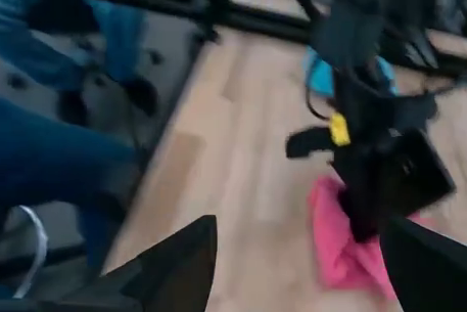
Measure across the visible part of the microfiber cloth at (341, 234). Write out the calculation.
True span ≈ 14.3 cm
Edge pixels: (324, 176), (358, 288)
Span in pixels = √((358 − 324)² + (288 − 176)²) = 117 px
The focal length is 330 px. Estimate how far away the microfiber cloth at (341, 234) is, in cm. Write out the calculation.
Distance from the camera = focal length × true span ÷ span in pixels = 330 × 14.3 ÷ 117 = 40.3 cm
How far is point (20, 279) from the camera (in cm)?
100.8
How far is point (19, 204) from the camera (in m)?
0.61
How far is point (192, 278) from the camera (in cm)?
7.8
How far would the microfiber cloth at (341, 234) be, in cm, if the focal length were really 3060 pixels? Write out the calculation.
Distance from the camera = focal length × true span ÷ span in pixels = 3060 × 14.3 ÷ 117 = 374.0 cm
